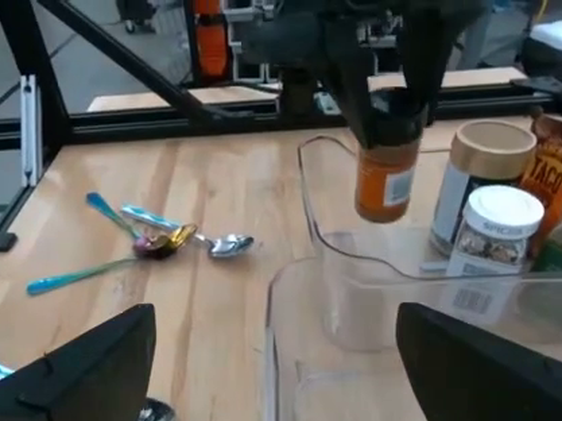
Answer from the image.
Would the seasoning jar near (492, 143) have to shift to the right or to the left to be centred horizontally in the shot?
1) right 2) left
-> 2
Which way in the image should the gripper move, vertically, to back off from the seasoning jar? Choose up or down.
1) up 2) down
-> 2
